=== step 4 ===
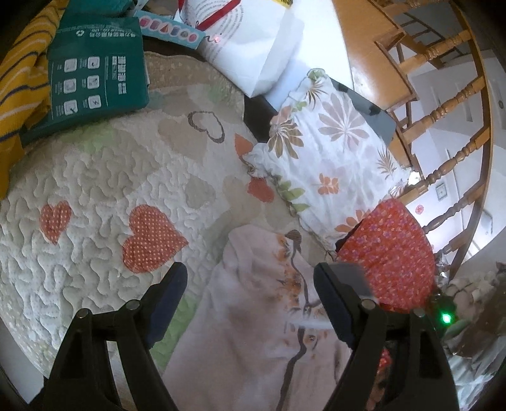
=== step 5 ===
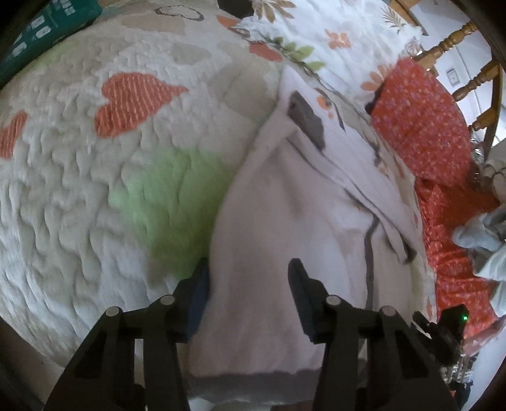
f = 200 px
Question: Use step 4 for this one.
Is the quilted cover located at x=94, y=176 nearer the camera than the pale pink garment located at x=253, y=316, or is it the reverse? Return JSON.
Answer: {"result": "quilted cover"}

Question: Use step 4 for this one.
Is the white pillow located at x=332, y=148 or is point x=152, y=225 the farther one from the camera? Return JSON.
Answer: {"result": "white pillow located at x=332, y=148"}

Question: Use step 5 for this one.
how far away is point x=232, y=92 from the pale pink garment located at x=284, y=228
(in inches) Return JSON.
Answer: {"result_in": 6.5}

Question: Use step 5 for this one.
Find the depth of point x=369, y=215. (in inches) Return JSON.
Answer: {"result_in": 9.1}

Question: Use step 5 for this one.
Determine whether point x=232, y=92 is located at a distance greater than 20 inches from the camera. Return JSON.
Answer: {"result": false}

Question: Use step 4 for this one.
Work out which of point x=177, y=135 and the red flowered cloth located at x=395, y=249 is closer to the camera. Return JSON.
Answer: {"result": "point x=177, y=135"}

